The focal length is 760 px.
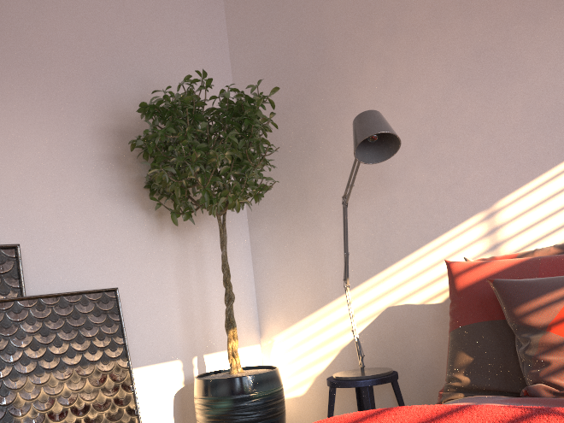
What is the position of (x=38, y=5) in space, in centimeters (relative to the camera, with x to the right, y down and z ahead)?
(-114, -96, 358)

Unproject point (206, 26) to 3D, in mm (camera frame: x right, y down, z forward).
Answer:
(-434, -1059, 4376)

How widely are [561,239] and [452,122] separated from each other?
73cm

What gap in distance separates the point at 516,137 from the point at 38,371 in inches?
88.6

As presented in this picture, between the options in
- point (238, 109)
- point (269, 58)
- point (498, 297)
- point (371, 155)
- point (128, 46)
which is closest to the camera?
point (498, 297)

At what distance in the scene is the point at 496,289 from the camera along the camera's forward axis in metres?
2.56

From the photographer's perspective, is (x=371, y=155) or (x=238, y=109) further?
(x=238, y=109)

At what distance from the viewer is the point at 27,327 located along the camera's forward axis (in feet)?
10.2

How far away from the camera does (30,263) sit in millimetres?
3339

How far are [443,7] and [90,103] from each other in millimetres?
1738

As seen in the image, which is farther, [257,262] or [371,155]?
[257,262]

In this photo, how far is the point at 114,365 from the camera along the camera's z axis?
132 inches

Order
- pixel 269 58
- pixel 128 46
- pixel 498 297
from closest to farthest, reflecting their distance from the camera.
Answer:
pixel 498 297, pixel 128 46, pixel 269 58

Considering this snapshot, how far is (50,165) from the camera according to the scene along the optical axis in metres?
3.49

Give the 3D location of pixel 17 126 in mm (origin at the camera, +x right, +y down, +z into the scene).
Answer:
(-1187, -379, 3396)

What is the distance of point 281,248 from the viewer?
4218 millimetres

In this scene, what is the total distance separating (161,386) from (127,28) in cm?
184

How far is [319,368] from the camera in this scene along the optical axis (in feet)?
13.3

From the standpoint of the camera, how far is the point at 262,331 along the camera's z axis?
14.2ft

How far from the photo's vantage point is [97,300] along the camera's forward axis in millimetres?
3373

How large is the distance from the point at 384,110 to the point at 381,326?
3.50ft

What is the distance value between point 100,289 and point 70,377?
0.42 meters

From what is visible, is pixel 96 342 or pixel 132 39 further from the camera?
pixel 132 39
